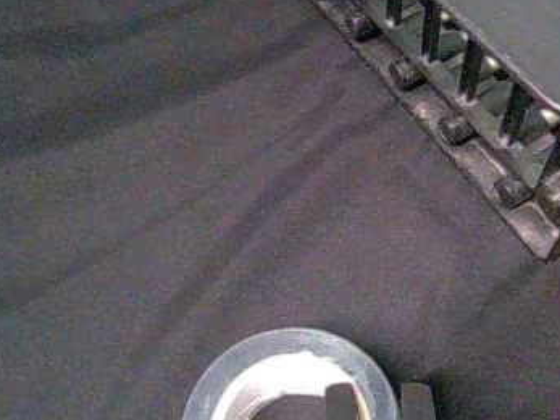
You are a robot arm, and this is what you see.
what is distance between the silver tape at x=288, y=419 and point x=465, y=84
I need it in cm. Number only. 12.4
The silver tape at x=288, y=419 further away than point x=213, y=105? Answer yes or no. No.
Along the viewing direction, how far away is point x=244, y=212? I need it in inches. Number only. 9.2
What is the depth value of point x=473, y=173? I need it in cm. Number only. 22.1
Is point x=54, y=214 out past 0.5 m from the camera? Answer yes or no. No.
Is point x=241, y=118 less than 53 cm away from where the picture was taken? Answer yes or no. Yes.
